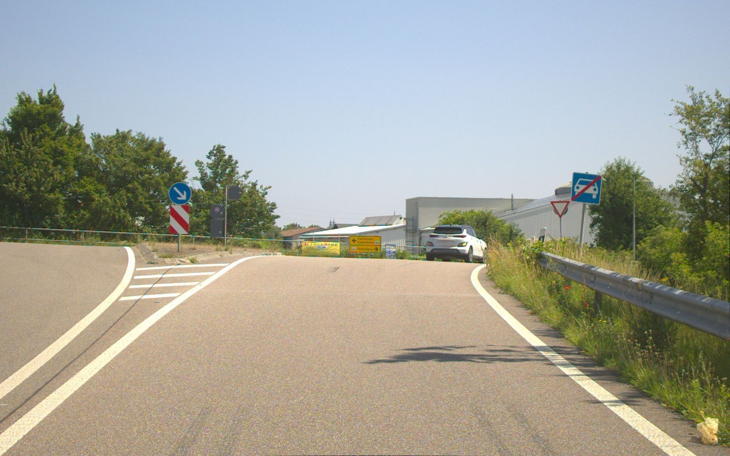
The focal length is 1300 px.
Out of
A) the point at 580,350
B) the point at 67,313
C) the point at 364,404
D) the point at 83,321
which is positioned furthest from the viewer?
the point at 67,313

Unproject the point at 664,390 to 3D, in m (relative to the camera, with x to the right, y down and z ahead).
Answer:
(2.34, 1.29, 10.10)

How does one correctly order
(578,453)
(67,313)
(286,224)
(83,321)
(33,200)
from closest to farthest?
(578,453), (83,321), (67,313), (33,200), (286,224)

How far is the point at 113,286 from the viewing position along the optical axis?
23.3 meters

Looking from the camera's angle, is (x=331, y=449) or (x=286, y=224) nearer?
(x=331, y=449)

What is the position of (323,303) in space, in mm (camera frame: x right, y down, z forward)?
(-588, 1202, 19727)

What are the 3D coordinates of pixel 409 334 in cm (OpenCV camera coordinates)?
(54, 128, 1512)

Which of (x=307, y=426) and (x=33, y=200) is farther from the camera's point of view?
(x=33, y=200)

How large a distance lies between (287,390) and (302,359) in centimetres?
217

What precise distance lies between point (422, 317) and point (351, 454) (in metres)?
9.58

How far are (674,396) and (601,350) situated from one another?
3042 millimetres

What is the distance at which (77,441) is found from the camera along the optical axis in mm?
8237

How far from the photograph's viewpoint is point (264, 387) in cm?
1076

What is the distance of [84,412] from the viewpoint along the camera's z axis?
937 centimetres

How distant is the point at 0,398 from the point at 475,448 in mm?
3970

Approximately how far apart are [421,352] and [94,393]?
3961mm

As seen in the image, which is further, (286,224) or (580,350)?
(286,224)

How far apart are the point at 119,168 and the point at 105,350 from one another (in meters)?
63.5

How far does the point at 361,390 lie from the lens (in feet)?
34.7

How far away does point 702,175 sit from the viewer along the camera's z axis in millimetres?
31866

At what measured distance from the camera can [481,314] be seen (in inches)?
706

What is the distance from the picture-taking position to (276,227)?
77273mm

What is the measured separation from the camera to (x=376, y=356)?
13.0 meters
